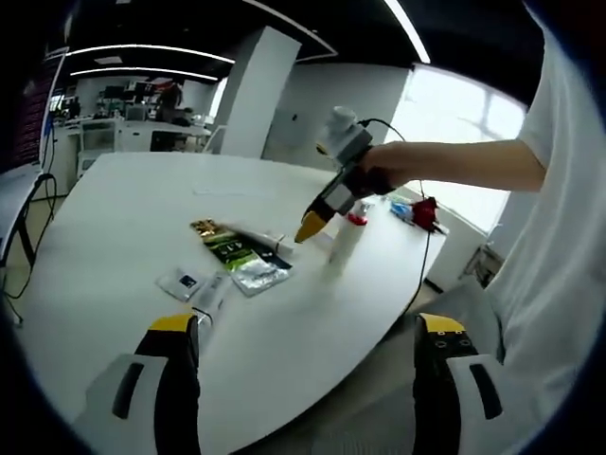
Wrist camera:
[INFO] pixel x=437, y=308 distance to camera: 28 cm
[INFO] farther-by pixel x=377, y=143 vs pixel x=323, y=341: 222 cm
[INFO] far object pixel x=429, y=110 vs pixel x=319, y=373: pixel x=429, y=110
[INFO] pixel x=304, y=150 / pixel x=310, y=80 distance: 143 cm
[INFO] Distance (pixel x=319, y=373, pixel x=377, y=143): 280 cm
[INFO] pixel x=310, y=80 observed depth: 298 cm
